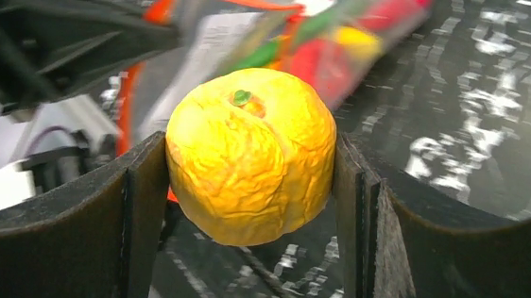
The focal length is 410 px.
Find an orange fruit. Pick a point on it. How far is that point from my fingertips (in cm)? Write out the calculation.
Where the fingertips would meet: pixel (252, 140), depth ≈ 14.9 cm
Orange fruit: pixel (250, 130), depth ≈ 12.1 cm
Ahead = object depth − fingertip depth = 12.1 − 14.9 = -2.8 cm
Right of the fingertips ≈ 0.1 cm
Down from the fingertips ≈ -0.6 cm
Distance = √(ahead² + right² + down²) = √((-2.8)² + 0.1² + (-0.6)²) = 2.9 cm
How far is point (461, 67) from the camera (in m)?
0.38
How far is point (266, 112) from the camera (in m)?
0.13
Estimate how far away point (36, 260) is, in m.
0.06
